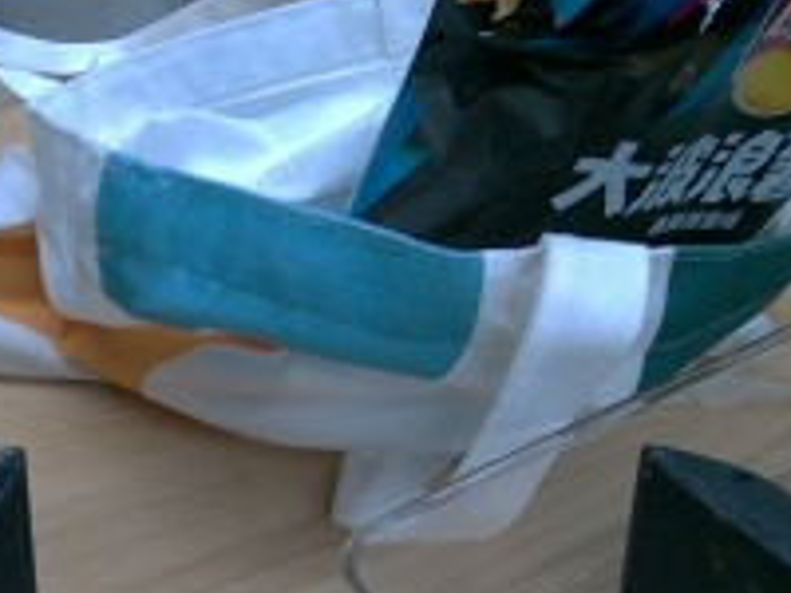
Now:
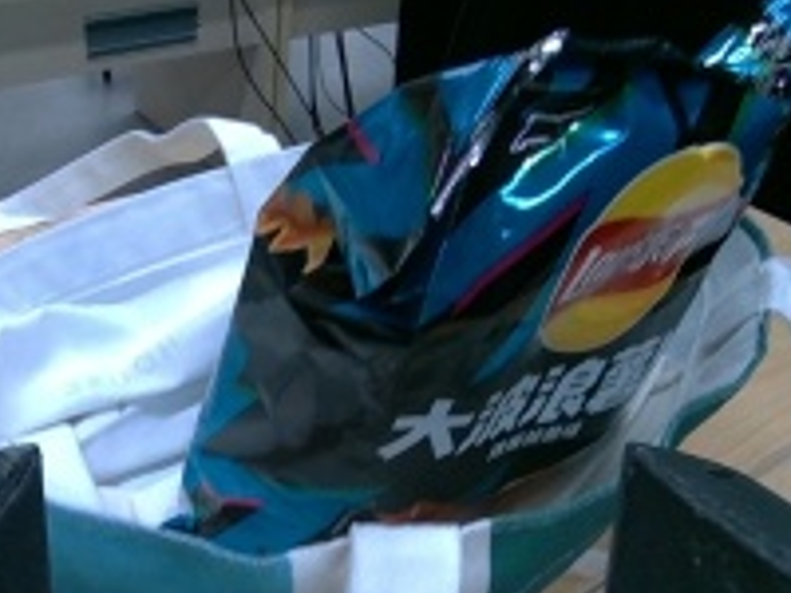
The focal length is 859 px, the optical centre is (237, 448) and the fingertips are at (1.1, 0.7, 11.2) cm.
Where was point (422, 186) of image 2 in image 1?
out of view
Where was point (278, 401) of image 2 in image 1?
[452, 155]
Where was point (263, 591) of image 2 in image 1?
[453, 287]
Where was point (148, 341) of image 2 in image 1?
[282, 155]
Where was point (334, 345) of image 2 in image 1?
[525, 80]
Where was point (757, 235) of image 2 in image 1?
out of view
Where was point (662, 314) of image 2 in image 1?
out of view
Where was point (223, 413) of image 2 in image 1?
[382, 183]
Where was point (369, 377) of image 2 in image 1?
[562, 108]
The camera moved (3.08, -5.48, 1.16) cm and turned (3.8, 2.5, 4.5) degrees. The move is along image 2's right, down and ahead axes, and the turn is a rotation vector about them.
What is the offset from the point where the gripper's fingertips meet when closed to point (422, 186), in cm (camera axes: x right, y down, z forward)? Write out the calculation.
Match in image 1: out of view, so can't triangulate
Depth by eye ≈ 17.0 cm
Right of the camera = (x - centre x) · depth / focal length = (422 - 237) · 17.0 / 859 = 3.7 cm
Down from the camera = (y - centre y) · depth / focal length = (186 - 448) · 17.0 / 859 = -5.2 cm
From the fingertips = (right, down, depth) - fingertips = (3.7, -5.2, 17.0) - (1.1, 0.7, 11.2) = (2.6, -5.9, 5.8) cm
Is that point where the fingertips would close? no
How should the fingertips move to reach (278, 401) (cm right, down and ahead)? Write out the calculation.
Match in image 1: (452, 155)
Lens distortion: small
With the camera's turn undone = (452, 155) rotated by (-3.8, -2.5, -4.5) degrees = (388, 206)
Disparity in y = 206 - 401 = -195 px
Pixels from centre = 206 - 448 = -242 px
Depth = (focal length · move down - pixels from centre · move ahead) / disparity = (859 · (-5.48) - (-242) · 1.16) / (-195) = (-4707.32 - (-280.72)) / (-195) = -4426.6 / (-195) = 22.7 cm
Right of the camera = (x - centre x) · depth / focal length = (278 - 237) · 22.7 / 859 = 1.1 cm
Down from the camera = (y - centre y) · depth / focal length = (401 - 448) · 22.7 / 859 = -1.2 cm
From the fingertips = (right, down, depth) - fingertips = (1.1, -1.2, 22.7) - (1.1, 0.7, 11.2) = (0.0, -1.9, 11.5) cm
Is that point where the fingertips would close? no
